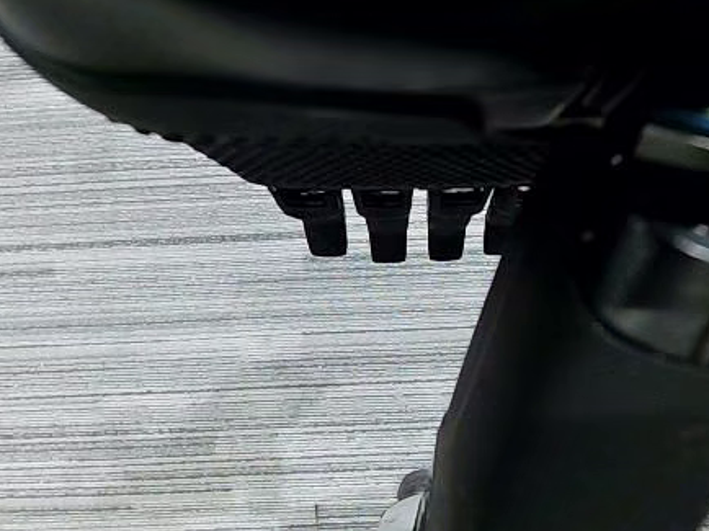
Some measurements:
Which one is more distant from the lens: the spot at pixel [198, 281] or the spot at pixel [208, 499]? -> The spot at pixel [198, 281] is the more distant one.
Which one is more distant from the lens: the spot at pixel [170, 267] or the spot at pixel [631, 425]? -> Looks like the spot at pixel [170, 267].
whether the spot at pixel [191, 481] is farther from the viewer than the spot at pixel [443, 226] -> yes
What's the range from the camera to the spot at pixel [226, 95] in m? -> Somewhere near 0.056 meters.
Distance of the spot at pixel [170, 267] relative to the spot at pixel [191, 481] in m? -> Around 0.268 meters.
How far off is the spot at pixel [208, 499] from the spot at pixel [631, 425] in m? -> Best guess: 0.622 meters.
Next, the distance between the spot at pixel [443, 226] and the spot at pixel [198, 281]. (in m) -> My estimate is 0.554 meters.
